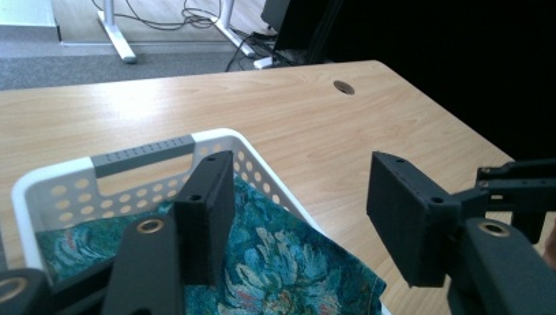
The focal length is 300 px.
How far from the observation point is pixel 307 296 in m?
0.215

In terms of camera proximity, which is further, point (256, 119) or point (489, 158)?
point (489, 158)

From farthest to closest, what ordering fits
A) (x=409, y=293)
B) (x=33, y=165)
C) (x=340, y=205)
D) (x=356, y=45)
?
(x=356, y=45) > (x=340, y=205) > (x=409, y=293) > (x=33, y=165)

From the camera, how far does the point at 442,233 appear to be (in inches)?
2.75

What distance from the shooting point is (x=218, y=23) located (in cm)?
205.0

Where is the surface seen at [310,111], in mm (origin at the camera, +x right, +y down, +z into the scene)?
(54, -78, 496)

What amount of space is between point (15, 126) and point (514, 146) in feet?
4.436

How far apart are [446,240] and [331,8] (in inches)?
69.06

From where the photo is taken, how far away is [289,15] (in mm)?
1590

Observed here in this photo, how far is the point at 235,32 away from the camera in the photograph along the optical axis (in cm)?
210.1

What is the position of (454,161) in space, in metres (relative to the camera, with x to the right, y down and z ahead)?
(0.321, 0.007, 0.536)

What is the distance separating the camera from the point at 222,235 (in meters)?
0.083

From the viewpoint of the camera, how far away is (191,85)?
0.439 m

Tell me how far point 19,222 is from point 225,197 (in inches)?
6.15

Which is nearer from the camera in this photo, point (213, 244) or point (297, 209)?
point (213, 244)

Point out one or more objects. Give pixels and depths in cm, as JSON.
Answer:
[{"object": "cloth", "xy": [274, 265], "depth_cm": 22.8}, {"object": "basket", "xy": [143, 154], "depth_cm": 22.7}]

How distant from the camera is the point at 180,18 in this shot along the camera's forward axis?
1.976 metres

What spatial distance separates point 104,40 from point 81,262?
65.91 inches
